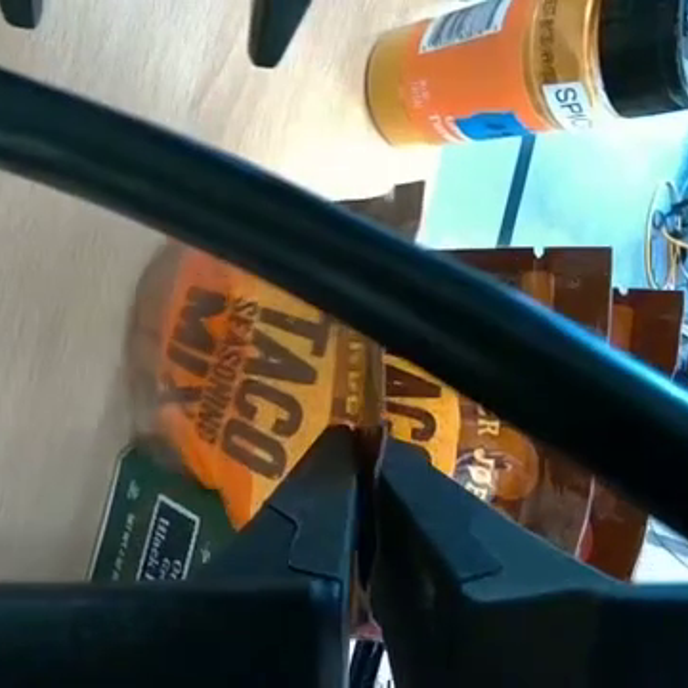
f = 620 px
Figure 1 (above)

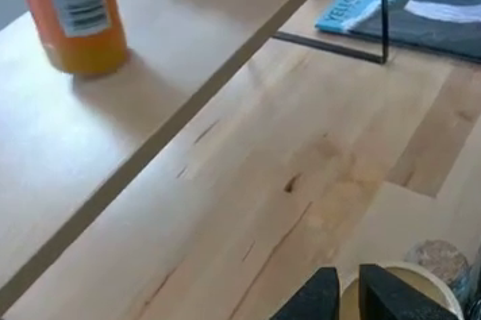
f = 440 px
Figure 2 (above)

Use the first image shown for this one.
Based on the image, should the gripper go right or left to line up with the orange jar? right
